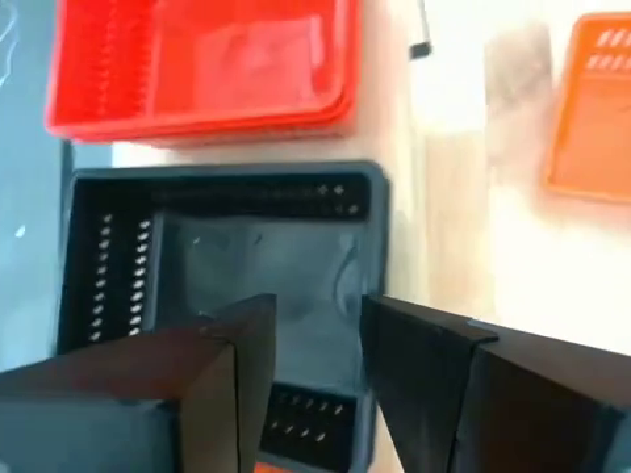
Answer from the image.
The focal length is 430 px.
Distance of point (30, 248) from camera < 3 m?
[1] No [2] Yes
2

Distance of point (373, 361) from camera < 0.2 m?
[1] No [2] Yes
2

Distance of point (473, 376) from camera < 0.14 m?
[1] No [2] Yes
2

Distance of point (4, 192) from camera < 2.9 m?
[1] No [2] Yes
2

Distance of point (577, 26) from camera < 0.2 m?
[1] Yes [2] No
2

